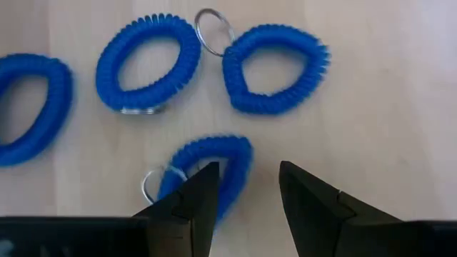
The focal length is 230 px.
Query: If someone looked at this image through the back of the sheet, on which side of the blue coiled keychain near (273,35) would they see the blue coil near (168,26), right or left?
Result: right
Query: If I exchange the positions of the blue coil and the blue coiled keychain, which way does the blue coiled keychain travel in this photo, right or left?
Result: left
